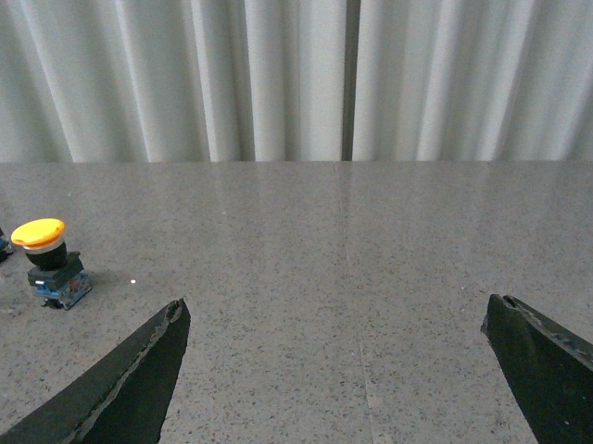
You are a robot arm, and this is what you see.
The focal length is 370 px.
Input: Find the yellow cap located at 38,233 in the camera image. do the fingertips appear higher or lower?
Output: In the camera image, the fingertips appear lower than the yellow cap located at 38,233.
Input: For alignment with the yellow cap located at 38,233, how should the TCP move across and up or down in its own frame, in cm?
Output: Go 22.4 centimetres to the left and 8.8 centimetres down.
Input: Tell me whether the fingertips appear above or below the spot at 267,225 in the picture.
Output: The fingertips appear below the spot at 267,225 in the picture.
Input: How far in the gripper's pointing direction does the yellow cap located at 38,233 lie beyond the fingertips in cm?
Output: Something like 18.4 centimetres.
